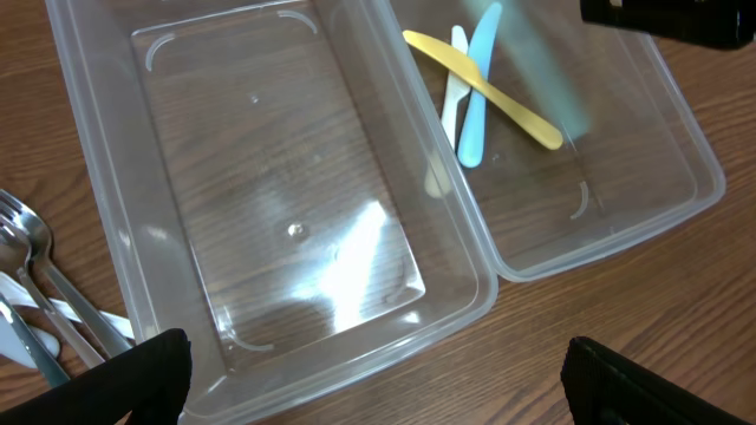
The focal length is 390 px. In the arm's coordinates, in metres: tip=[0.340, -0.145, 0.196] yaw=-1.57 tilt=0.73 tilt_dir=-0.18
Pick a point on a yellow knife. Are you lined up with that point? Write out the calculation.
Yellow knife: at (431, 46)
Going straight down, the gripper lands at: (334, 324)
Offset right in the picture ≈ 0.075 m
Offset up in the picture ≈ 0.242 m
Picture right, in the arm's axes = (cos(yaw), sin(yaw)) = (cos(-1.57), sin(-1.57)) = (0.001, -1.000)
Picture up, in the arm's axes = (-sin(yaw), cos(yaw)) = (1.000, 0.001)
Move = offset right * picture right + offset up * picture up = 0.075 * (0.001, -1.000) + 0.242 * (1.000, 0.001) = (0.242, -0.075) m
Goal = tip + move = (0.340, -0.145) + (0.242, -0.075) = (0.582, -0.220) m
Length of the move = sqrt(0.242^2 + (-0.075)^2) = 0.253 m
Lined up (within 0.02 m)? 0.253 >= 0.02, so no
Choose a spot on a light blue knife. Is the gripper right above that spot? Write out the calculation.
Light blue knife: at (484, 37)
Going straight down, the gripper lands at: (334, 324)
Offset right in the picture ≈ 0.131 m
Offset up in the picture ≈ 0.266 m
Picture right, in the arm's axes = (cos(yaw), sin(yaw)) = (cos(-1.57), sin(-1.57)) = (0.001, -1.000)
Picture up, in the arm's axes = (-sin(yaw), cos(yaw)) = (1.000, 0.001)
Move = offset right * picture right + offset up * picture up = 0.131 * (0.001, -1.000) + 0.266 * (1.000, 0.001) = (0.266, -0.131) m
Goal = tip + move = (0.340, -0.145) + (0.266, -0.131) = (0.606, -0.276) m
Length of the move = sqrt(0.266^2 + (-0.131)^2) = 0.297 m
Lined up (within 0.02 m)? 0.297 >= 0.02, so no
